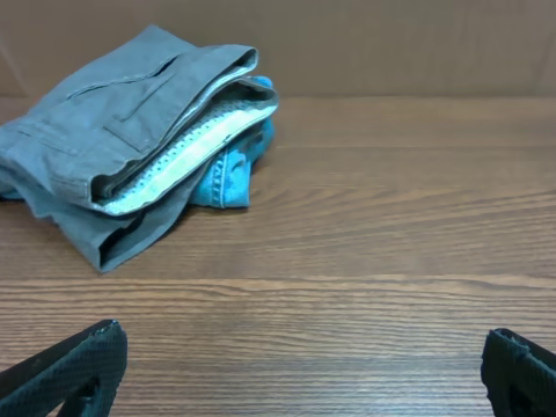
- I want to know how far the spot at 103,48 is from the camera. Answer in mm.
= 561
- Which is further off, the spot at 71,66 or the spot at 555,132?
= spot at 71,66
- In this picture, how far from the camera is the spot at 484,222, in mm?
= 347
